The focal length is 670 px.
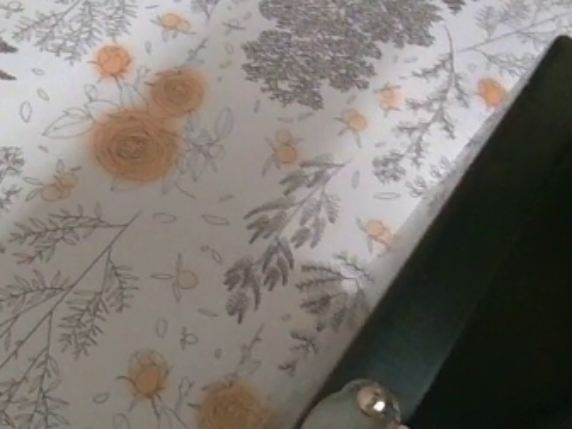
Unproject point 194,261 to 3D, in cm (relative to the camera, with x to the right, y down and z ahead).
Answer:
(-4.3, 2.2, 31.0)

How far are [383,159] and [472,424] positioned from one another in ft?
0.851

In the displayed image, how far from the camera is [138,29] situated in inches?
14.74

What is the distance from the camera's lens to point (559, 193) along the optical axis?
0.136m

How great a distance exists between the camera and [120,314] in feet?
0.949

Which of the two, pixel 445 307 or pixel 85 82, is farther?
pixel 85 82

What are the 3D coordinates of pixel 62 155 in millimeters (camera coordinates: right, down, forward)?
(-110, -29, 324)

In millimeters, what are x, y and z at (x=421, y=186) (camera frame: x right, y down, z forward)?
(72, -15, 358)

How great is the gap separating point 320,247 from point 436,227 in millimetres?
201

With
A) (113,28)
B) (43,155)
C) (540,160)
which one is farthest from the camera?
(113,28)

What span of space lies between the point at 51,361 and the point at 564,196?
0.217 metres

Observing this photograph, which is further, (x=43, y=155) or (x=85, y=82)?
(x=85, y=82)

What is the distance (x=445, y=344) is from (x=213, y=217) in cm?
21.8

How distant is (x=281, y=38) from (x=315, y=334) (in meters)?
0.182

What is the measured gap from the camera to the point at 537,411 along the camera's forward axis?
0.116 metres

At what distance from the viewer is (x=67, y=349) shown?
0.908 ft

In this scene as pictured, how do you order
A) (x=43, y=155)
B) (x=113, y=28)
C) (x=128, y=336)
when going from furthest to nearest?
(x=113, y=28) > (x=43, y=155) > (x=128, y=336)

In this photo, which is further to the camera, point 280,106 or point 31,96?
point 280,106

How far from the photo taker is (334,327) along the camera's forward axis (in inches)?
12.09

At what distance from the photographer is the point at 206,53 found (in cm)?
37.5

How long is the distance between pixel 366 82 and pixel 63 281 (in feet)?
0.669

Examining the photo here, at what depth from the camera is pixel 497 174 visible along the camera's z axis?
0.134m

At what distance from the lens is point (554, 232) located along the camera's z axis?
132mm
